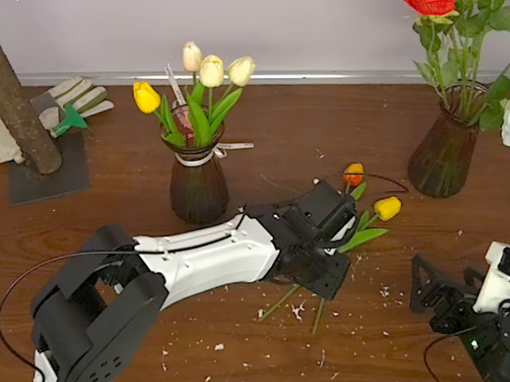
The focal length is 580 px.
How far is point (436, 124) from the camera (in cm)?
96.6
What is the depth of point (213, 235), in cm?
60.2
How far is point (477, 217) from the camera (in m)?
1.020
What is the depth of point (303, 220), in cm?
72.3
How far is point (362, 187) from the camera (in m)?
1.020
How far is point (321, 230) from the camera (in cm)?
73.0
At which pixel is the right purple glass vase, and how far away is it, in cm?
(439, 163), 97.8 cm
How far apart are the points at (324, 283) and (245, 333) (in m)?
0.169
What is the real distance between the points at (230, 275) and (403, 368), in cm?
40.7
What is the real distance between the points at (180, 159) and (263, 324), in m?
0.287
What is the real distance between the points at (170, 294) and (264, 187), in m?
0.583
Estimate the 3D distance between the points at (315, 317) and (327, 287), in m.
0.117
